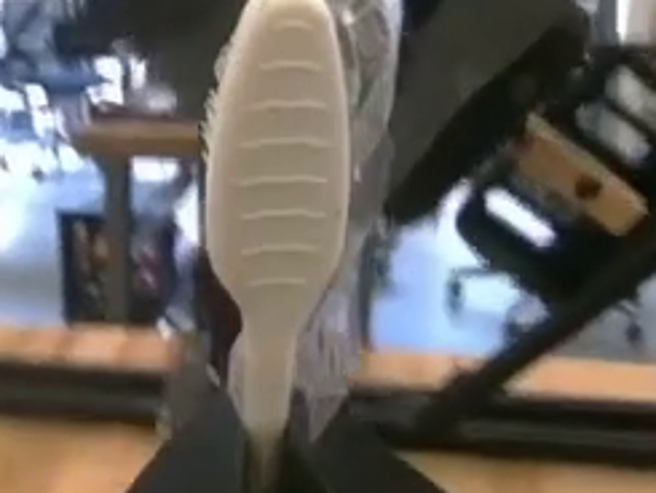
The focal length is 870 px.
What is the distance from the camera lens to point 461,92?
0.176 metres

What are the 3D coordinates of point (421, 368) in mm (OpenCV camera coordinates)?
(78, 107, 785)

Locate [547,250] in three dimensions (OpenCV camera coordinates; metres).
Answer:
(0.052, 0.001, 0.222)

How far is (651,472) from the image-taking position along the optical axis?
2.161 feet

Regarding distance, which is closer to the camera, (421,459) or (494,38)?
(494,38)

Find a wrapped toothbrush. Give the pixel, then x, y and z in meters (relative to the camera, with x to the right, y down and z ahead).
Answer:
[274,124], at (-0.006, -0.012, 0.088)

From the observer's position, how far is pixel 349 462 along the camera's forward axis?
0.277ft

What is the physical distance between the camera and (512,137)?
19.4 cm

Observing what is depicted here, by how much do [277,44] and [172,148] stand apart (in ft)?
6.208

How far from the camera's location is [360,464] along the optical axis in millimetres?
84

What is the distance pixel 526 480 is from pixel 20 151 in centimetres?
438.9

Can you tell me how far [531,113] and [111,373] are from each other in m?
0.593

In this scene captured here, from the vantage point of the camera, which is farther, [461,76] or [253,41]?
[461,76]

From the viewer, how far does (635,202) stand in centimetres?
20.7

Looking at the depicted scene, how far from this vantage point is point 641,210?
0.682 ft

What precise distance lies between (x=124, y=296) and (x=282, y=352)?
2031mm

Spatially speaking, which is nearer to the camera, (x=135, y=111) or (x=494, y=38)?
(x=494, y=38)

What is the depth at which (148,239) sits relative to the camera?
2.282 metres
